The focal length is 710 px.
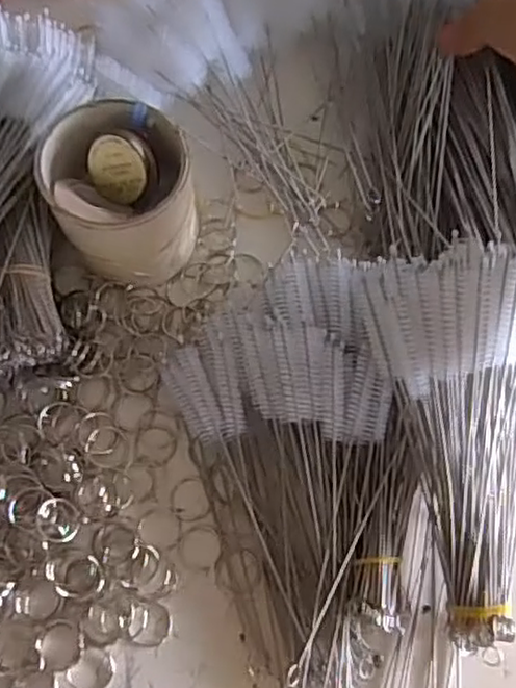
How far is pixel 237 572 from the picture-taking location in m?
0.40

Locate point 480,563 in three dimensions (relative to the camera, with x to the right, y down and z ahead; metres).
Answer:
(0.116, 0.115, 0.358)

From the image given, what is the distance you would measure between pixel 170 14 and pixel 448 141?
7.88 inches

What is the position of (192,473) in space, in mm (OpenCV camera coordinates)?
(-38, 76, 415)

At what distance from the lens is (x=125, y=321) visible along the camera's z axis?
1.445 ft

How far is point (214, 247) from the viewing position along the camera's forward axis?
0.47 m

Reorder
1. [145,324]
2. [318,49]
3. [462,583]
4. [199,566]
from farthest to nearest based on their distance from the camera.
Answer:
1. [318,49]
2. [145,324]
3. [199,566]
4. [462,583]

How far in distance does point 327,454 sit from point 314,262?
114 mm

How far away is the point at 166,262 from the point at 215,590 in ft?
0.63

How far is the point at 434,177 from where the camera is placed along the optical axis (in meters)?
0.45

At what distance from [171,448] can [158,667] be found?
0.12 metres

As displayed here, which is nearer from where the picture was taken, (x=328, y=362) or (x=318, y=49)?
(x=328, y=362)

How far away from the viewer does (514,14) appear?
38.2 cm

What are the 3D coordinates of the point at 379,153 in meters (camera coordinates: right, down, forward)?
(0.079, -0.124, 0.463)

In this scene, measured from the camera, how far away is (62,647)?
383 millimetres

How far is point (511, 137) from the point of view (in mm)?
439

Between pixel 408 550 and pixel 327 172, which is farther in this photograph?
pixel 327 172

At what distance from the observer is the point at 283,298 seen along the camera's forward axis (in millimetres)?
406

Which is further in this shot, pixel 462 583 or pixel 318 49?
pixel 318 49

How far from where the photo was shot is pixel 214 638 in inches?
15.18

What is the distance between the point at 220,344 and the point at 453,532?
0.17 m

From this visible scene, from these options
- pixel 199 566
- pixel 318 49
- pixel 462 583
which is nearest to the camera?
pixel 462 583

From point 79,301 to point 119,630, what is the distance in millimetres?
196
